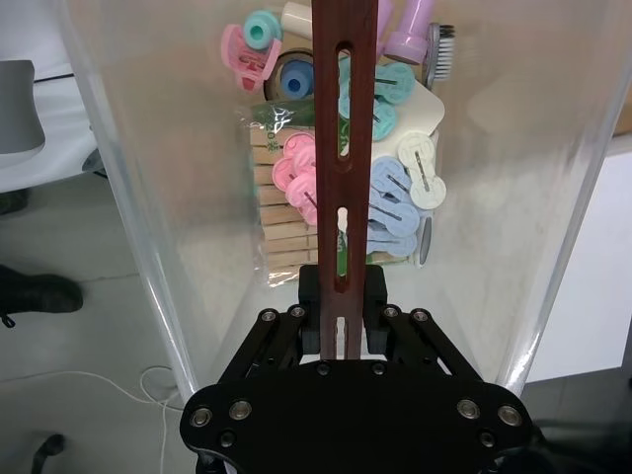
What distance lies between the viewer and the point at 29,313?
3.633ft

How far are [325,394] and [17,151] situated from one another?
397 mm

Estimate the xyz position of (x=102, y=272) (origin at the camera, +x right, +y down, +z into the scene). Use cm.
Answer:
(-57.8, 9.3, 105.0)

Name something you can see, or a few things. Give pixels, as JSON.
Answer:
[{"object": "bar", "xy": [342, 148]}]

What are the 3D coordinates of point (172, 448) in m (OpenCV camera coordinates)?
(-0.517, 0.769, 1.401)

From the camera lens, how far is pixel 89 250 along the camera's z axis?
101.8cm

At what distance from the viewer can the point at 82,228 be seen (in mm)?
989

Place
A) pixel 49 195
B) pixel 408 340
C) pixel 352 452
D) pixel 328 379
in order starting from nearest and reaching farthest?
pixel 352 452 → pixel 328 379 → pixel 408 340 → pixel 49 195

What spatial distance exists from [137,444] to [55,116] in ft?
4.244

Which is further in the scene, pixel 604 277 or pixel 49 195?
pixel 49 195

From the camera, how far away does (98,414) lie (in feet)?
4.289

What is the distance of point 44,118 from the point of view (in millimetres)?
525

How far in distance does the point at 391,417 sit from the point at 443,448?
15 mm

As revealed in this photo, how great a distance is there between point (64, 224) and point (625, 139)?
1128mm

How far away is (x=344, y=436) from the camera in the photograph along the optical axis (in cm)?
10.2

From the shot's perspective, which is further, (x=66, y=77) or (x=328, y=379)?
(x=66, y=77)

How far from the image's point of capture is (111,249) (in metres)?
1.019

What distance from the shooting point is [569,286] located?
1.479ft
